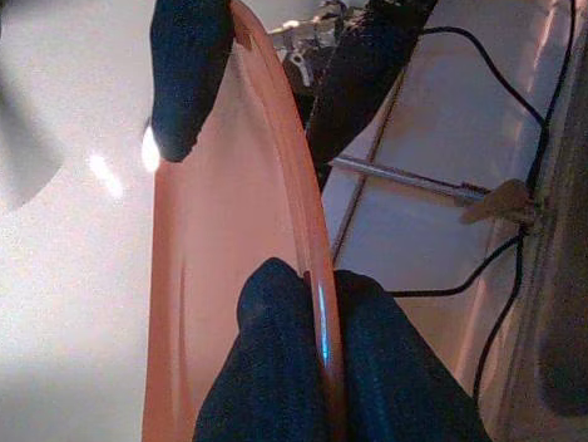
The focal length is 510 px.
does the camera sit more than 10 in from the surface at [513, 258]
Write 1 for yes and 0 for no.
1
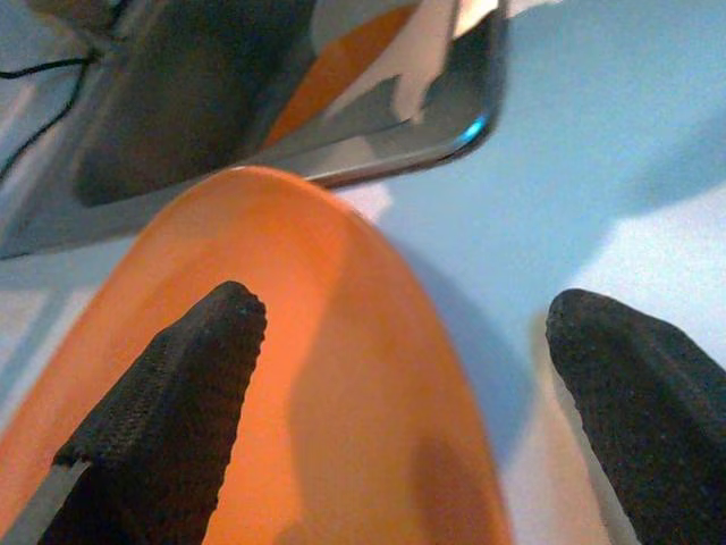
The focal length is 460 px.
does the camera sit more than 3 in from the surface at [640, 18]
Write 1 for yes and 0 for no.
1
